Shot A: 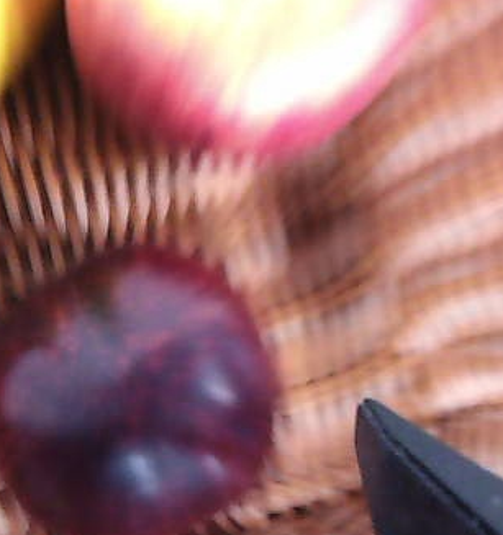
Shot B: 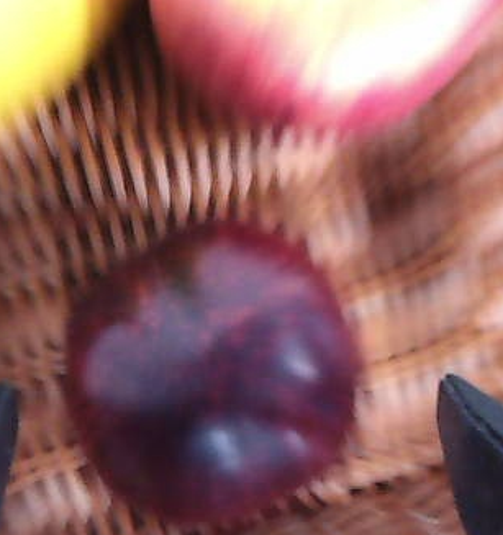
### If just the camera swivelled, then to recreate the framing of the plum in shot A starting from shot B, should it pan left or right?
Right

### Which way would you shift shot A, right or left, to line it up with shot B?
Right

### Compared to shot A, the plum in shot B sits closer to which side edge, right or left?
Right

